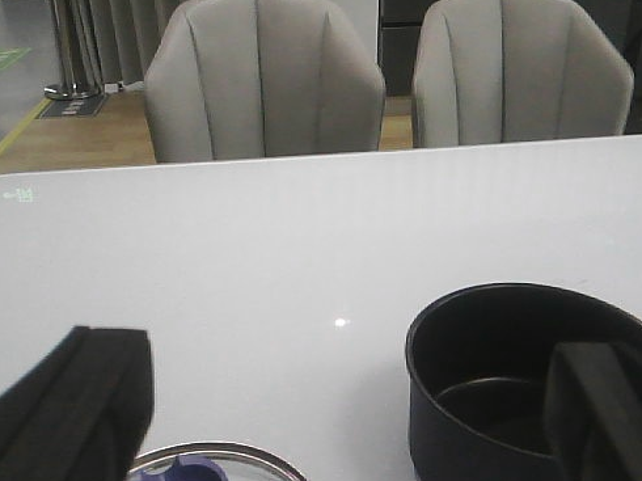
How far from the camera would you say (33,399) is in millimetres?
88

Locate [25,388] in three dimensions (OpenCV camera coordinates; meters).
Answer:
(-0.040, 0.020, 0.090)

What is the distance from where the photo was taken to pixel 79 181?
86.1 cm

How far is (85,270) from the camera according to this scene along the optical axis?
66.9cm

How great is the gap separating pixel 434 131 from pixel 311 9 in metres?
0.36

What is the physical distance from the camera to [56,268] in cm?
67.4

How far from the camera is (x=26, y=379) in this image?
9.2cm

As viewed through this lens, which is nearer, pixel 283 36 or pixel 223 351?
pixel 223 351

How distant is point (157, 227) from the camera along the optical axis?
74.9cm

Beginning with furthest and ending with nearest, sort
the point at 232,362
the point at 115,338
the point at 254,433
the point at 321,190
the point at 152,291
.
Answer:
the point at 321,190 → the point at 152,291 → the point at 232,362 → the point at 254,433 → the point at 115,338

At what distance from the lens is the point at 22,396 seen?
3.48 inches

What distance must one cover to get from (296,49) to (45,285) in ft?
2.80

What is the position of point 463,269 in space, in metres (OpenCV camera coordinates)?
(0.147, 0.030, 0.658)

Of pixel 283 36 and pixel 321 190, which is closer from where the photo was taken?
pixel 321 190

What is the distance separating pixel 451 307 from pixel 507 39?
43.14 inches

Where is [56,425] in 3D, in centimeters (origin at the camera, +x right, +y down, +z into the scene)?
(-3.3, 2.3, 8.4)

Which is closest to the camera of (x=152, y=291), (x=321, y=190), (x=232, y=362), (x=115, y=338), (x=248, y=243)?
(x=115, y=338)

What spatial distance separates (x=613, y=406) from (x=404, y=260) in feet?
1.93

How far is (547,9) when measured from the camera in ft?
4.49

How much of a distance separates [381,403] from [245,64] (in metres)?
1.01

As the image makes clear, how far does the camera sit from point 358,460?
43.9 cm

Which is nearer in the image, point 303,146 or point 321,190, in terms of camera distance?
point 321,190

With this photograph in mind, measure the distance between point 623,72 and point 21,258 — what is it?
1.18 metres
